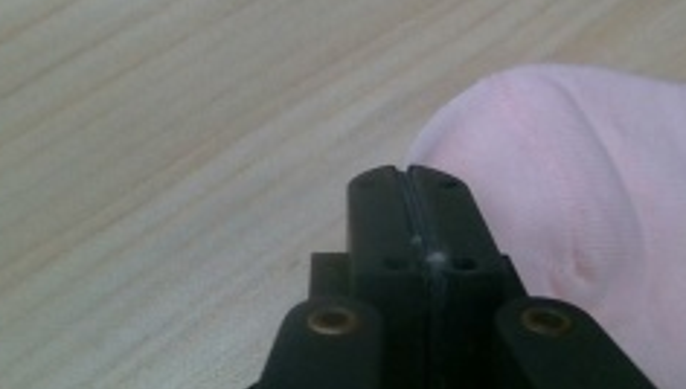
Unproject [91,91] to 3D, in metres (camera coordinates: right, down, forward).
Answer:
(-0.056, -0.023, 0.139)

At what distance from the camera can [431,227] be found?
3.43 inches

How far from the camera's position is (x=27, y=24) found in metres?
0.144

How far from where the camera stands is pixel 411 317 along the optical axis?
3.15 inches

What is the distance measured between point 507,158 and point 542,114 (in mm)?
11

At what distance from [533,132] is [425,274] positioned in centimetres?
4.9

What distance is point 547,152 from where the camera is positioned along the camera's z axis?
11.4cm

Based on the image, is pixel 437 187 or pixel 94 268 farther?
pixel 94 268

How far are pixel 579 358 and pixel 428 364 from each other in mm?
21

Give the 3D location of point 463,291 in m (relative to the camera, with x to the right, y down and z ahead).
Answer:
(0.015, 0.012, 0.078)

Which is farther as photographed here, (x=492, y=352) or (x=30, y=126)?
(x=30, y=126)

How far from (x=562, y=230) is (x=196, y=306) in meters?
0.070

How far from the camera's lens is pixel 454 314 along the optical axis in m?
0.078

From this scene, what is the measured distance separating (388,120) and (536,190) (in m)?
0.040

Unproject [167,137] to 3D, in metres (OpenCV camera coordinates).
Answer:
(-0.038, -0.012, 0.136)

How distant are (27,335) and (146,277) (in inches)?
0.95

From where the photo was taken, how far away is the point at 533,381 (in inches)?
2.47

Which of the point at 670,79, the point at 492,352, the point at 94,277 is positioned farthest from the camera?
the point at 670,79

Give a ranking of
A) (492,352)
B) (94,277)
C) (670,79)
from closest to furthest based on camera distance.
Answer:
(492,352) < (94,277) < (670,79)

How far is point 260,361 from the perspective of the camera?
4.73 inches

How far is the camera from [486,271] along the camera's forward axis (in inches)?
3.08

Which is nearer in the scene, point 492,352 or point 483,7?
point 492,352

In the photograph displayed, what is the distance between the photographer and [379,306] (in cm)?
8.0
